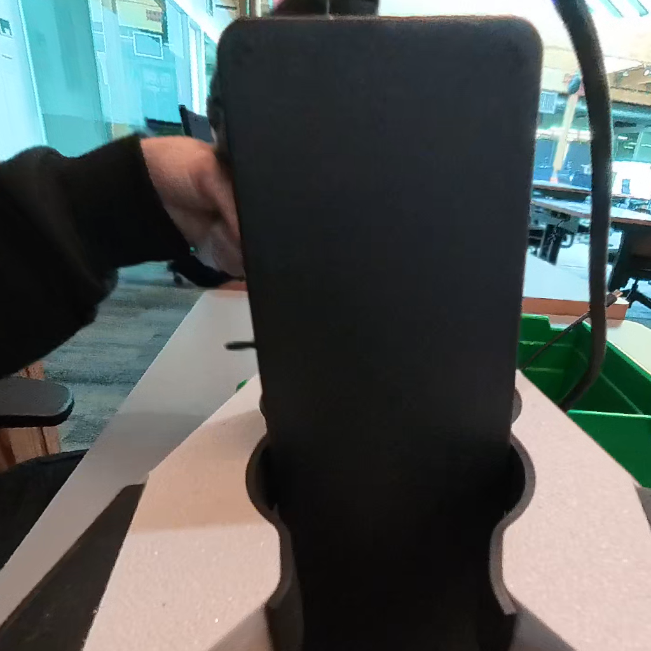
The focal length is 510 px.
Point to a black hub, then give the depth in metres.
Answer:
(381, 280), 0.085 metres

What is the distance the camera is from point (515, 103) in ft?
0.26

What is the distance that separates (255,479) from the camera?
92 mm

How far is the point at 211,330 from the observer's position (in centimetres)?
68.2

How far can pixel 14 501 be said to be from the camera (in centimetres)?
42.4

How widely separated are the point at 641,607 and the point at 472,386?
4.3 cm

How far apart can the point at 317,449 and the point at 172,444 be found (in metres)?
0.35

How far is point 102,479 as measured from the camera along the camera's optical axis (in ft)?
1.20

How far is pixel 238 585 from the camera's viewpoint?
0.07m

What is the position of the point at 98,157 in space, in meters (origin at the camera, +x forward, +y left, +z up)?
(0.381, 0.143, 0.100)

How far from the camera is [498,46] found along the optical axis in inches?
3.00

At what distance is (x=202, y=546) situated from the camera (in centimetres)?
7.6

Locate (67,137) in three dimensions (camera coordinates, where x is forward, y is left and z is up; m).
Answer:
(5.334, 2.247, 1.556)

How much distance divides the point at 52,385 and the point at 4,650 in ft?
1.86
